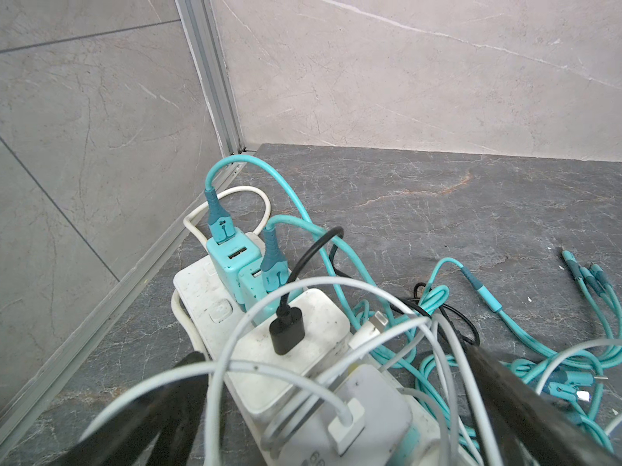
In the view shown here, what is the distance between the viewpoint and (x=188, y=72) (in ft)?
1.34

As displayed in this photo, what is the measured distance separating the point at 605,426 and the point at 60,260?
0.45 m

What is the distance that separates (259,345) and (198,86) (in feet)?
1.44

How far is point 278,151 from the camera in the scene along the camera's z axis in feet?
1.48

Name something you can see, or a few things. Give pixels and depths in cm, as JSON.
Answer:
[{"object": "white power strip", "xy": [199, 288], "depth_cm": 22.4}, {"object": "black plug", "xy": [285, 330], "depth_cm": 10.9}]

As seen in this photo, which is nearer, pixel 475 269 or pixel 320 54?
pixel 475 269

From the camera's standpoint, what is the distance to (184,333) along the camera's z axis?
0.760 feet

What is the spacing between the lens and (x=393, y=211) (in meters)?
0.31

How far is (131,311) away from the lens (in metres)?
0.25

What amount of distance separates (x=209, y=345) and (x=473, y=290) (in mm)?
220

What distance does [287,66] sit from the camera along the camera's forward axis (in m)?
0.41

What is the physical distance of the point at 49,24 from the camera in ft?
0.81

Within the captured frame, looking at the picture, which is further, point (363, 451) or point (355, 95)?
point (355, 95)

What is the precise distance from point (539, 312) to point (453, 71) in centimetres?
32.5

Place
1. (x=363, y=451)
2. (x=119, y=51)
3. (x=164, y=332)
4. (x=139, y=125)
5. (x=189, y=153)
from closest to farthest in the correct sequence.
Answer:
(x=363, y=451) < (x=164, y=332) < (x=119, y=51) < (x=139, y=125) < (x=189, y=153)

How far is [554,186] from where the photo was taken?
314 millimetres

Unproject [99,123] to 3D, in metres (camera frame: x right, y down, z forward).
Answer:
(-0.223, -0.110, 0.297)

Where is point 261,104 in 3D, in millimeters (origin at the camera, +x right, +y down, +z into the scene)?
(-84, -215, 465)
